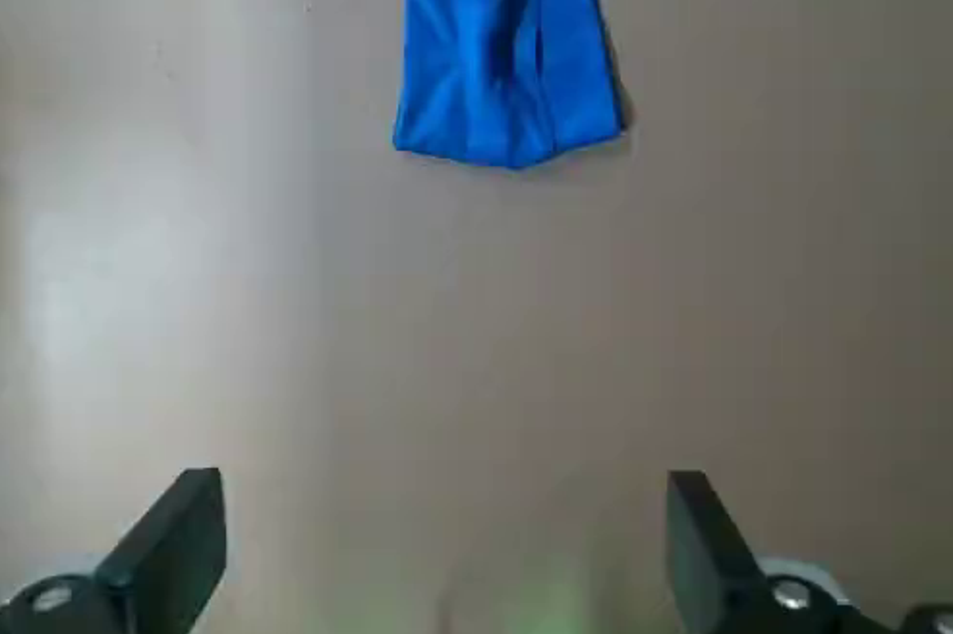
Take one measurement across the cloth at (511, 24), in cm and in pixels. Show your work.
Real span ≈ 13.8 cm
Edges: (404, 41), (597, 11)
Span in pixels = sqrt((597 - 404)^2 + (41 - 11)^2) = 195 px
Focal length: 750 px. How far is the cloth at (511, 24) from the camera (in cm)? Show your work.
Depth = focal length * real span / span in pixels = 750 * 13.8 / 195 = 53.1 cm
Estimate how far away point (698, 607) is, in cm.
11.6
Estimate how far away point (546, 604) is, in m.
0.661
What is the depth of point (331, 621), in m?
0.666
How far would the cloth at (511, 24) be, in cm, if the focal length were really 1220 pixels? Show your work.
Depth = focal length * real span / span in pixels = 1220 * 13.8 / 195 = 86.3 cm
